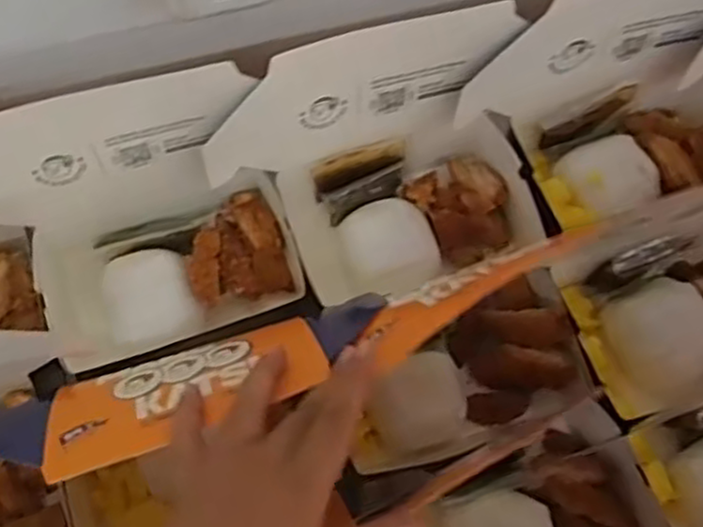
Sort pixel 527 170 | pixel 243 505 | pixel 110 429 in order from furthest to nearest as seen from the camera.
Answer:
pixel 527 170
pixel 110 429
pixel 243 505

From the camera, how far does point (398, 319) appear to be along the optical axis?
0.450 meters

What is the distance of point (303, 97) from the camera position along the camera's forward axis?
0.522m

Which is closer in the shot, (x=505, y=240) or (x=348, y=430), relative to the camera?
(x=348, y=430)

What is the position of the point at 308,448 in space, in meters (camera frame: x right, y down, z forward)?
(-0.023, 0.092, 0.360)

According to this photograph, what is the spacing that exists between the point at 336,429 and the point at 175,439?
0.295ft

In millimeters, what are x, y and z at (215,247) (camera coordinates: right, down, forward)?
(-108, -13, 559)

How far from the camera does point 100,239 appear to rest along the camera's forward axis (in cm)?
58.2

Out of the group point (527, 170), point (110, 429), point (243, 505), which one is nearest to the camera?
point (243, 505)

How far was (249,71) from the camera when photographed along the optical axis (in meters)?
0.471

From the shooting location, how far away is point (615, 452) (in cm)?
52.9

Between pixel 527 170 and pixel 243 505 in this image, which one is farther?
pixel 527 170

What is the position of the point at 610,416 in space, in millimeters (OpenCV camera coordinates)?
(177, 106, 520)

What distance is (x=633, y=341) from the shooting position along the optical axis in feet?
1.929

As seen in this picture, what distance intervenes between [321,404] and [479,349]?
0.775 feet

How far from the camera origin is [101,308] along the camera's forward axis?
575mm

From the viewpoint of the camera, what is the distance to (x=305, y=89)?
0.519 meters

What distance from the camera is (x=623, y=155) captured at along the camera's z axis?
59.9cm

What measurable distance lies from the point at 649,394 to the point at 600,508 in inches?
4.16

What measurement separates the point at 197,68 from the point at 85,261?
207 mm

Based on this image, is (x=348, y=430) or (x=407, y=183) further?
(x=407, y=183)

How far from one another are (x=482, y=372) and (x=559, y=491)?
102mm

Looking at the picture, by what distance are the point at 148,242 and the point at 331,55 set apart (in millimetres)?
199
